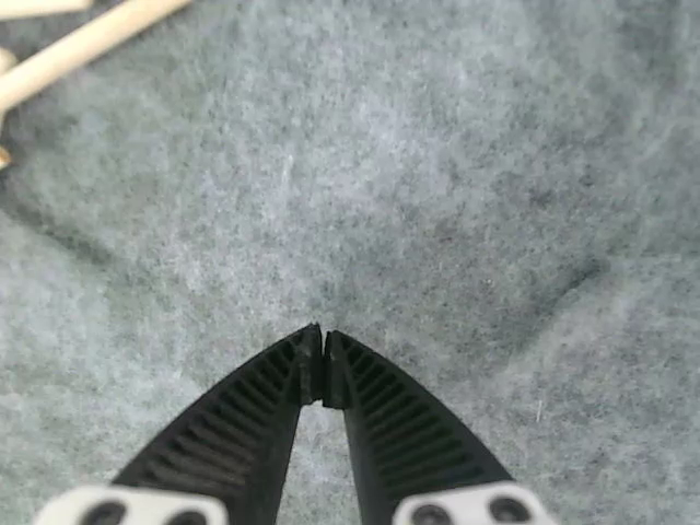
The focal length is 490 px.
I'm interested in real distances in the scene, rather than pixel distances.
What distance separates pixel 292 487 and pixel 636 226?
0.116 metres

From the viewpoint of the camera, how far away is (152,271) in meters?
0.126

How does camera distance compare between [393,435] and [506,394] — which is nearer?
[393,435]

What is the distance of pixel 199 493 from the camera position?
77mm

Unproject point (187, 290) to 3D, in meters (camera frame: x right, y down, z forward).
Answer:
(-0.044, 0.007, 0.127)

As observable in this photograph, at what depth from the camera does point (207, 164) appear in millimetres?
119

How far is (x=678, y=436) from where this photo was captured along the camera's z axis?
5.47 inches

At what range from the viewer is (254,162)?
12.0cm

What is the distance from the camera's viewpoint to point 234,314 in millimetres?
129

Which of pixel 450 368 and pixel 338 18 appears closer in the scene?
pixel 338 18

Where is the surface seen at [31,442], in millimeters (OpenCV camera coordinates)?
(-92, 50, 137)

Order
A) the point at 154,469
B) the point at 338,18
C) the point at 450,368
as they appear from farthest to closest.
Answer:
1. the point at 450,368
2. the point at 338,18
3. the point at 154,469

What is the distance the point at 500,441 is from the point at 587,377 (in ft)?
0.097

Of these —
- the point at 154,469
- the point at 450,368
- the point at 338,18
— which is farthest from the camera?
the point at 450,368

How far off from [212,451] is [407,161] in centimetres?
7.6

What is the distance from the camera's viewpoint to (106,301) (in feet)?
0.418

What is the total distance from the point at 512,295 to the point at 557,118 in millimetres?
45

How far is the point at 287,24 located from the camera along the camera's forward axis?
4.42 inches

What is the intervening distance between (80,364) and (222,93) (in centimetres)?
8.0

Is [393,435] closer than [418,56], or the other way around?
[393,435]

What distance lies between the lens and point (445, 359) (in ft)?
0.436

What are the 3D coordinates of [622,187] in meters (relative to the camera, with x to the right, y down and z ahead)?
(0.064, -0.019, 0.121)

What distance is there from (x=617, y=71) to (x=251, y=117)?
3.39 inches
